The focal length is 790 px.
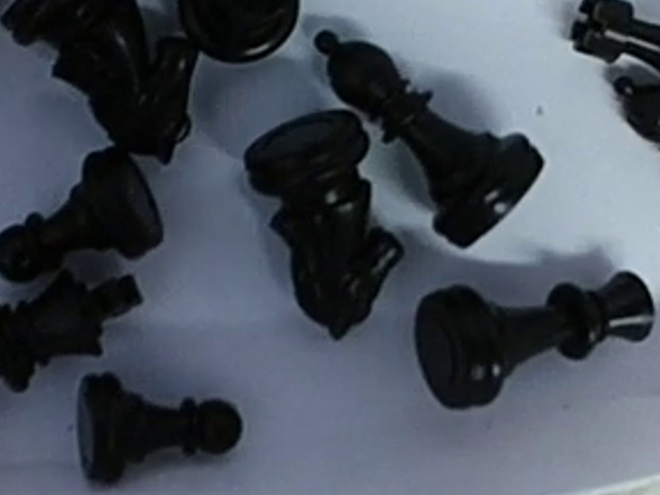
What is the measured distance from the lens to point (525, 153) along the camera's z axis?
11.0cm

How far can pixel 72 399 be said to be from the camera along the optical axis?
11.5 centimetres

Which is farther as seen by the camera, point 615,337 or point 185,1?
point 615,337

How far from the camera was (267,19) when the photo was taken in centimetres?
10.6

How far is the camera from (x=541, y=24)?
12.4 cm

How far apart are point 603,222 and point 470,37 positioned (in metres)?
0.04

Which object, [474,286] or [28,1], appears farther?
[474,286]

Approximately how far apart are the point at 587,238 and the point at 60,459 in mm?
94

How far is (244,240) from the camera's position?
11.8 cm

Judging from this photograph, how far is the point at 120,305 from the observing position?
10.8cm

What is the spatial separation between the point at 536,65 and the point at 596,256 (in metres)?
0.04

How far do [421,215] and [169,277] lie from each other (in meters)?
0.04

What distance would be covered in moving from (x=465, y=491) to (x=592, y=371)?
0.139 ft

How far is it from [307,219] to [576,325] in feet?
0.15

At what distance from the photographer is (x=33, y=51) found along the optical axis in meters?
0.11

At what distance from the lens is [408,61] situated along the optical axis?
0.12 metres

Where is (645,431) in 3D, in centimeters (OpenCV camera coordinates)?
(5.2, 3.1, 12.1)

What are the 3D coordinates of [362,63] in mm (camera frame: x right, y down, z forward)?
(4, -27, 112)

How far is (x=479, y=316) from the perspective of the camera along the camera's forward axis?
113mm

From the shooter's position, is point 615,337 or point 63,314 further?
point 615,337

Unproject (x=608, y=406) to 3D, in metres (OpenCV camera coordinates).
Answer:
(0.049, 0.029, 0.133)
